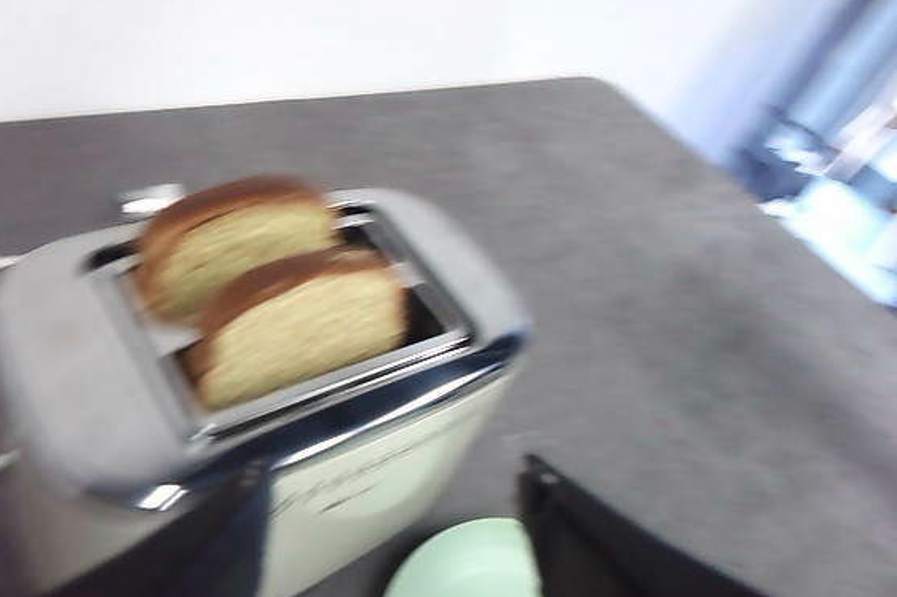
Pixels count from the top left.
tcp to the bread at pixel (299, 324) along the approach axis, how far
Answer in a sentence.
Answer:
Measured along the approach axis, the fingertips are short of the bread at pixel (299, 324) by 179 millimetres.
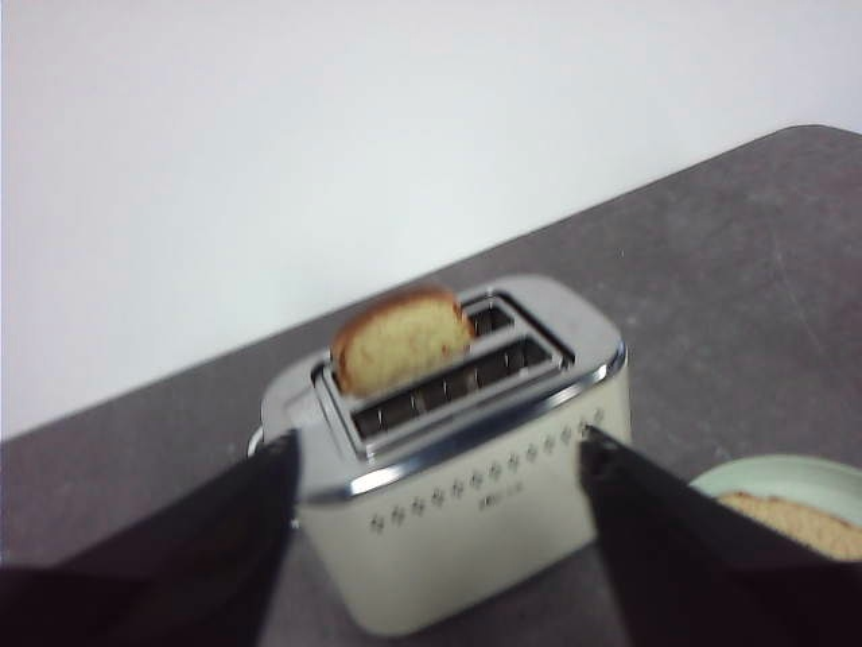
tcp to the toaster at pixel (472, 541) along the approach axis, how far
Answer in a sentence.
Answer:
Measured along the approach axis, the fingertips are short of the toaster at pixel (472, 541) by 224 millimetres.
